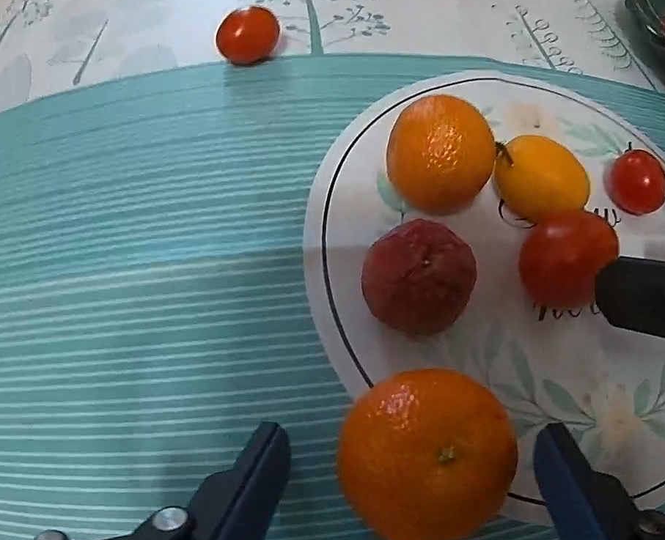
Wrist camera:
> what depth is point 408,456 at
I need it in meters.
Somewhere near 0.091m.
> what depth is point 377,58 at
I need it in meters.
Somewhere near 0.203m.
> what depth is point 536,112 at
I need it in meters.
Somewhere near 0.192m.
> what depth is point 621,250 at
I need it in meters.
Somewhere near 0.158m.
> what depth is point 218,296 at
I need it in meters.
Somewhere near 0.145m.
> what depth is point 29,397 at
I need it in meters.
Somewhere near 0.127m.
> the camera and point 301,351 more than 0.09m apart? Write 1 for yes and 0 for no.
1
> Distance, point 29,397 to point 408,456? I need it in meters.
~0.129m
